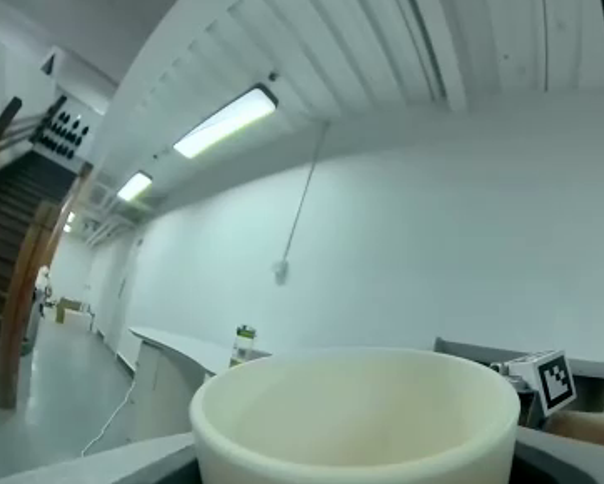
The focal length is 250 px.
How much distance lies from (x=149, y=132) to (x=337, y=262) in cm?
272.5

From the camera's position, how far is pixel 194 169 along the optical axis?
3238 millimetres

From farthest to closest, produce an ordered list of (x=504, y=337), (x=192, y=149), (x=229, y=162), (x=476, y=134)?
(x=229, y=162) > (x=192, y=149) > (x=476, y=134) > (x=504, y=337)

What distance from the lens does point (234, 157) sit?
9.337 ft

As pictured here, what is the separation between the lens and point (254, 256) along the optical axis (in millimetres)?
1845

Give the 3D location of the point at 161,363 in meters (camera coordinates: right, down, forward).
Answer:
(-0.762, 0.590, 1.162)

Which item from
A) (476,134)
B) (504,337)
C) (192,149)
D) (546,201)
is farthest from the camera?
(192,149)

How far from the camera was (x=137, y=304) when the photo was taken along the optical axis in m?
3.03

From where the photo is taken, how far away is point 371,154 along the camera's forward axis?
161.2 cm

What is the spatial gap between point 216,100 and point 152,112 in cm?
81.1

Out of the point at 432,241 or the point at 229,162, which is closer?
the point at 432,241

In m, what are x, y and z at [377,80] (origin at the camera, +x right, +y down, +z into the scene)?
(0.465, -1.110, 1.591)

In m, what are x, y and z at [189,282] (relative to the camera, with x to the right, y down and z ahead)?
(-1.062, 0.349, 2.307)

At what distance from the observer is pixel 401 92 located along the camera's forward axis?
1.58m

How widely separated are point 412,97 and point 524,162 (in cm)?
91.4

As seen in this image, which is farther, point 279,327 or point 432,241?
point 279,327

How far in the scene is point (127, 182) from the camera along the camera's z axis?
10.399ft

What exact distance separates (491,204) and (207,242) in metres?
2.23

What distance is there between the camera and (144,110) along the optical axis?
94.91 inches

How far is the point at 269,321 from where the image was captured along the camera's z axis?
1.49 meters

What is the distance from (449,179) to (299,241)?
0.95 metres

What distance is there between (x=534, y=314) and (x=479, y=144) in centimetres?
95.5
